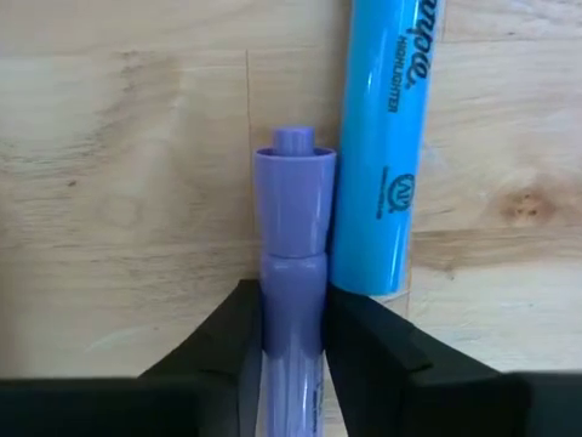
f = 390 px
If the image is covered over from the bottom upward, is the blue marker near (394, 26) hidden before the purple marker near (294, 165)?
no

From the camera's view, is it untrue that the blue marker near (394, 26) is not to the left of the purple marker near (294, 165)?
no

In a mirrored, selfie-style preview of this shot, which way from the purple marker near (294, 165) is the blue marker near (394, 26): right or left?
left

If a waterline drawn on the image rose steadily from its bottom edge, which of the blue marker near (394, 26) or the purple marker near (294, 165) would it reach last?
the blue marker

